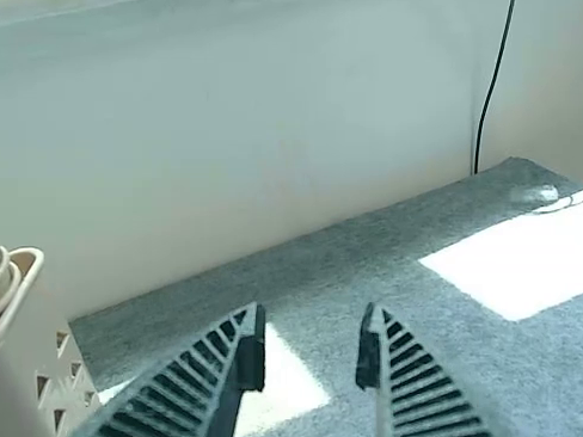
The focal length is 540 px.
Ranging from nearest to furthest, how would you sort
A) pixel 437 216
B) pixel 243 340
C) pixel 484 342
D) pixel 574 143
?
1. pixel 243 340
2. pixel 484 342
3. pixel 437 216
4. pixel 574 143

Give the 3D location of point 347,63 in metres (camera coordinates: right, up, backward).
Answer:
(0.051, 0.141, -0.491)

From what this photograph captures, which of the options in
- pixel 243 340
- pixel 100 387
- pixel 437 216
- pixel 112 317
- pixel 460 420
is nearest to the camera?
pixel 460 420

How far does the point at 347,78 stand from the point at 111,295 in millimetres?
290

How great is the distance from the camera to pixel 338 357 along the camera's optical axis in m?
0.367

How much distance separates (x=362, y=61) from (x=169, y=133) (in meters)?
0.189

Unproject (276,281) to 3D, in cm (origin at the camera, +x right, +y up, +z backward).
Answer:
(-1.3, -5.5, -47.0)

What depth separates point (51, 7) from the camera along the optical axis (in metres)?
0.367

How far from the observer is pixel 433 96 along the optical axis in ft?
1.771

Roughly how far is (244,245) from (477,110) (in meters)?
0.284

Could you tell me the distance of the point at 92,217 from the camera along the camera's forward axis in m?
0.452

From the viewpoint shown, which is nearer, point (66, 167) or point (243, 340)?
point (243, 340)

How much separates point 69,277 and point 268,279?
0.552ft

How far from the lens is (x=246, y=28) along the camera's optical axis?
1.455 feet

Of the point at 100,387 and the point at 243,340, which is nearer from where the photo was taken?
the point at 243,340

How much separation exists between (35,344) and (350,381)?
0.209m

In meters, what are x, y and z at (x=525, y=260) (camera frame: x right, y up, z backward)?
(0.187, -0.034, -0.429)

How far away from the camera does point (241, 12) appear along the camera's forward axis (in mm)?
437

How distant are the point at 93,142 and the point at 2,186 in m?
0.074

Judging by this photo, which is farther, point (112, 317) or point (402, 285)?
point (112, 317)

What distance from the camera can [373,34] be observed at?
0.490m

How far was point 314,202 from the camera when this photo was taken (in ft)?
1.743

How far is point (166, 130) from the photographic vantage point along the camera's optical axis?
0.449 meters
